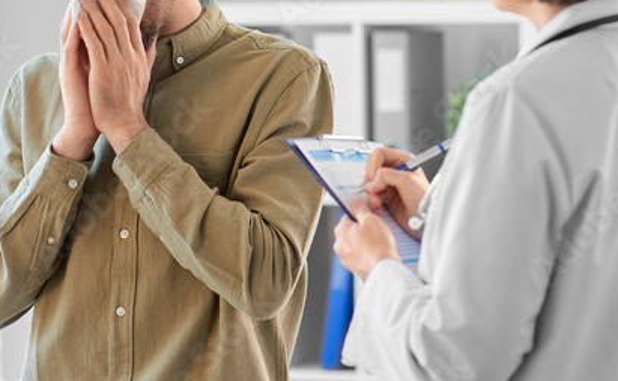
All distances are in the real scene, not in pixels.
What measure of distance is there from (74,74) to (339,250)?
0.41 meters

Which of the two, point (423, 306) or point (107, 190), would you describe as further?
point (107, 190)

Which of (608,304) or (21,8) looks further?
(21,8)

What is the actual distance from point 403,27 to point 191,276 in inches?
80.8

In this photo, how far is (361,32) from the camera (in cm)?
371

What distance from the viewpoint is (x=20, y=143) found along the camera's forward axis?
1993 mm

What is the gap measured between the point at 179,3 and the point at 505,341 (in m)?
0.73

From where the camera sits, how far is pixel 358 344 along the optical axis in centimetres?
155

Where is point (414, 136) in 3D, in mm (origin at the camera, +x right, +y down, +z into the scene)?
(246, -127, 3772)

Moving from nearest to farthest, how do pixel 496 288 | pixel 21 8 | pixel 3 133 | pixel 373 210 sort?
pixel 496 288 → pixel 373 210 → pixel 3 133 → pixel 21 8

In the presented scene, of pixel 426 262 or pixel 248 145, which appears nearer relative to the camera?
pixel 426 262

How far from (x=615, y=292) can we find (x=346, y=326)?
222 centimetres

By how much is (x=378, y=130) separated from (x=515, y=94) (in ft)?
7.70

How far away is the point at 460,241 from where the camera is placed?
139cm

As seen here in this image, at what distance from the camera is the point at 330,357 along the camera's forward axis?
3.71 metres

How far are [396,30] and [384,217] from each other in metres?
2.15

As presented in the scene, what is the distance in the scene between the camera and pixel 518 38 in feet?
12.8

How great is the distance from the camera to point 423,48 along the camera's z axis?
12.4 ft

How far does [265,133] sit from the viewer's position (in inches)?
74.6

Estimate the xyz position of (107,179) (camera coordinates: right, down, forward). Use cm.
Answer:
(-24, -1, 191)

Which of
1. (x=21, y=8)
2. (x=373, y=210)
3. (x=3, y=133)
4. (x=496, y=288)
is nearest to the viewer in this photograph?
(x=496, y=288)

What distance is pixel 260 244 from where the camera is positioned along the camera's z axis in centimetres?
179

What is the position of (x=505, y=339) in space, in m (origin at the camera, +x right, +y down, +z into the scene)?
(0.17, 0.13, 1.39)
